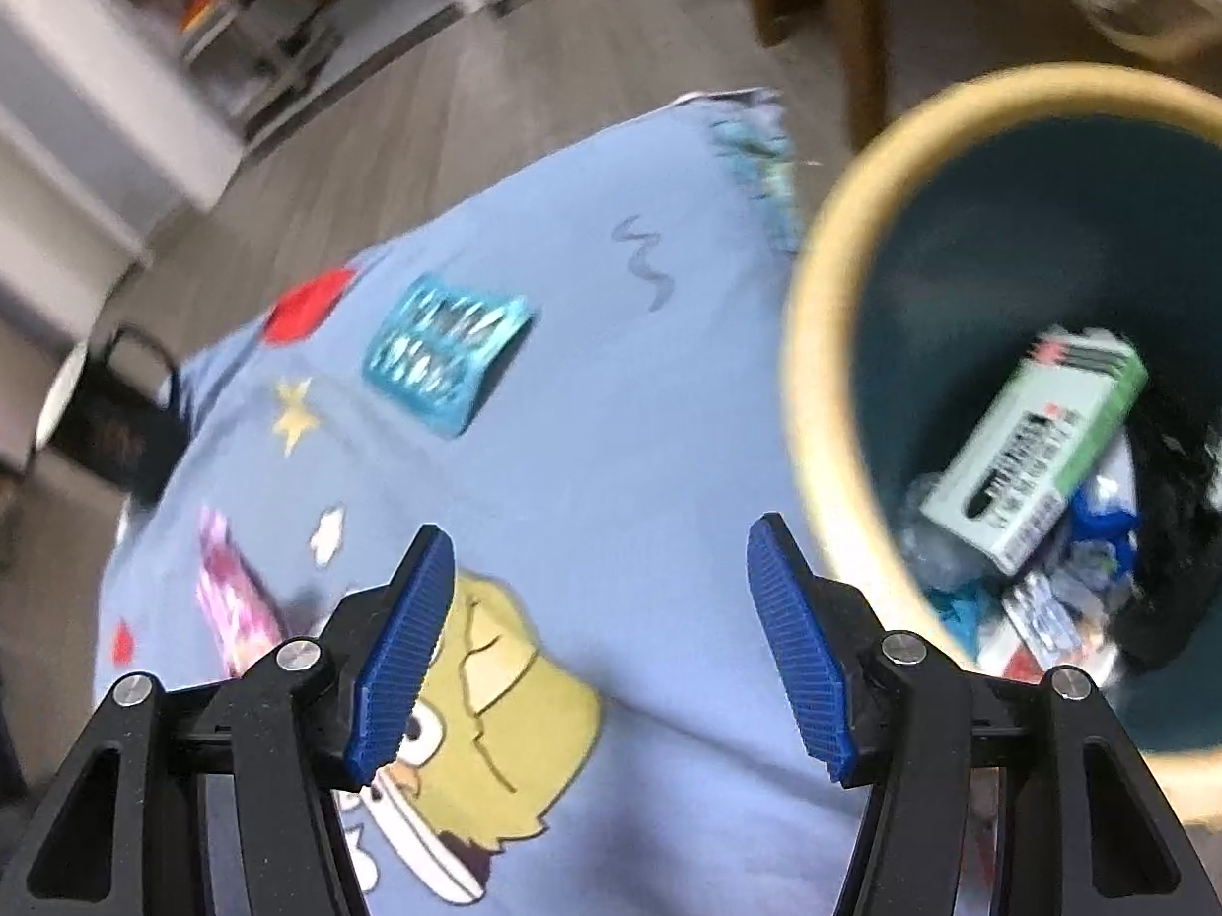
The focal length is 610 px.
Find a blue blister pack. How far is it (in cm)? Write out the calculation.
Position in the image: (435, 351)
Opposite edges: (404, 407), (476, 291)
Size in pixels = √((476 − 404)² + (407 − 291)²) = 137 px
Physical size ≈ 6.6 cm
Depth = focal length × physical size ÷ size in pixels = 610 × 6.6 ÷ 137 = 29.4 cm
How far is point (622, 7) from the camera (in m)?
0.987
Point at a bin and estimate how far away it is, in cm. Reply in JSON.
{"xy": [1076, 195], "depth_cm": 19.5}
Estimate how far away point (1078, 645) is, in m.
0.235
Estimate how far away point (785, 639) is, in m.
0.091
